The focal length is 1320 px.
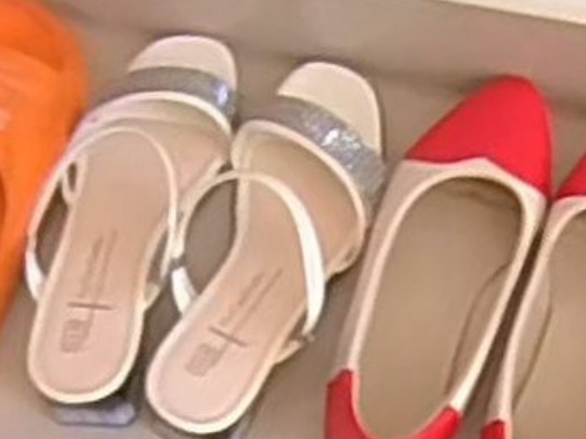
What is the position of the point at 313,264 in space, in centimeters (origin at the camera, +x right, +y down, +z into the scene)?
(1.0, 2.2, 66.6)

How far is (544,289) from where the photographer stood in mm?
716

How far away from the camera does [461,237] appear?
0.75m

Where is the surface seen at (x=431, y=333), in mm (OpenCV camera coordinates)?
(77, 63, 737)

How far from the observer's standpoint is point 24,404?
71.4 centimetres

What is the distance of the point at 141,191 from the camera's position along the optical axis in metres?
0.75

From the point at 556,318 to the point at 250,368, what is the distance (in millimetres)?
171

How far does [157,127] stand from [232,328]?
13.6 cm

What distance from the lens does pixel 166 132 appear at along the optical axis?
0.76 metres

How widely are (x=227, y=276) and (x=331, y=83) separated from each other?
5.38 inches

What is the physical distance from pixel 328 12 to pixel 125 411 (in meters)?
0.26

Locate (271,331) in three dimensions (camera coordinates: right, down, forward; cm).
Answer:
(-1.1, 5.8, 68.8)

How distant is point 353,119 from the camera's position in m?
0.77

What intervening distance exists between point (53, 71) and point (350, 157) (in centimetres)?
17.7

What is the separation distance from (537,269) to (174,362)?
0.20 m

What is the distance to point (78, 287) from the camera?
703 mm

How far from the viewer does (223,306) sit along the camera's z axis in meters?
0.70

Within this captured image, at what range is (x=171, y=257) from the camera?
686 mm
